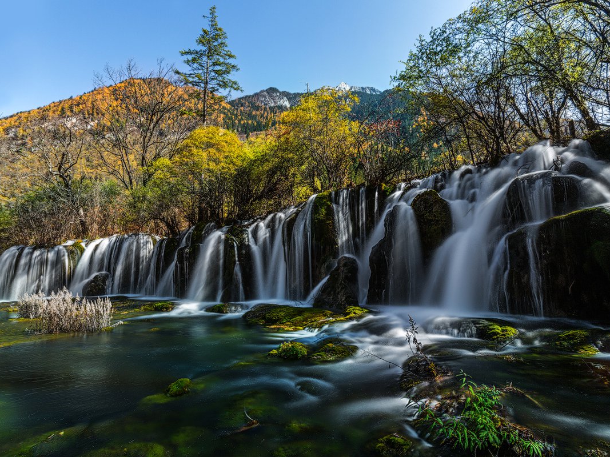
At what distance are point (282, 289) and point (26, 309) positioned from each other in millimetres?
9095

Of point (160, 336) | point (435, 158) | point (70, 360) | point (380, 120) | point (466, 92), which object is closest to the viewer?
point (70, 360)

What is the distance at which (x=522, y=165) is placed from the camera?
33.2 ft

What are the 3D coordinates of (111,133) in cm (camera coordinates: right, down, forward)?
(-1887, -925, 2961)

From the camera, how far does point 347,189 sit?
13.2 meters

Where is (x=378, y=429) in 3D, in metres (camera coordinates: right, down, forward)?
(0.78, 2.12, 3.24)

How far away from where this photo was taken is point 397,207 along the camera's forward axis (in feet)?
35.5

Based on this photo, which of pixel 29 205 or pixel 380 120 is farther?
pixel 29 205

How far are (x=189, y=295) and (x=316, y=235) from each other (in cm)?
729

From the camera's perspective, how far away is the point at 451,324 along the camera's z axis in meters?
6.68

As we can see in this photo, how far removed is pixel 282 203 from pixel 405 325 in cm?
1386

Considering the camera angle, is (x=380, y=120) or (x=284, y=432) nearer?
(x=284, y=432)

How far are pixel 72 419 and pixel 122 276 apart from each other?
53.1ft

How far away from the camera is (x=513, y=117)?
14351 millimetres

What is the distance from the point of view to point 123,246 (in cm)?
1830

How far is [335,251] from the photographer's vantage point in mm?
12474

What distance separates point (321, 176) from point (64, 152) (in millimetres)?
22467

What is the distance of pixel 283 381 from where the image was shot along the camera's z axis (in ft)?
15.7

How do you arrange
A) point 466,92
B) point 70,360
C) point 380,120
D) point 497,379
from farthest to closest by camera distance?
point 380,120 > point 466,92 > point 70,360 > point 497,379

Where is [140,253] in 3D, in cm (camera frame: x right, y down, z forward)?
(-975, 147, 1803)

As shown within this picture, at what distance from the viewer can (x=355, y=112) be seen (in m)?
19.7

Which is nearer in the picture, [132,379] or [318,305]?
[132,379]

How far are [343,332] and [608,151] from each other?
9.54 meters
